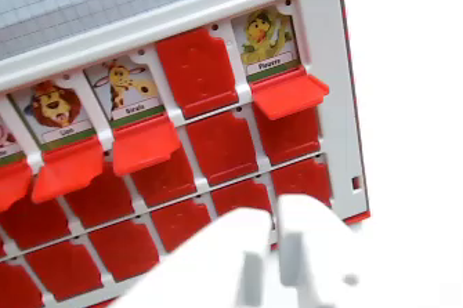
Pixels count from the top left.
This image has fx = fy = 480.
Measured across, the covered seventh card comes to 1.0 inches.
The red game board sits 7.4 inches from the camera.
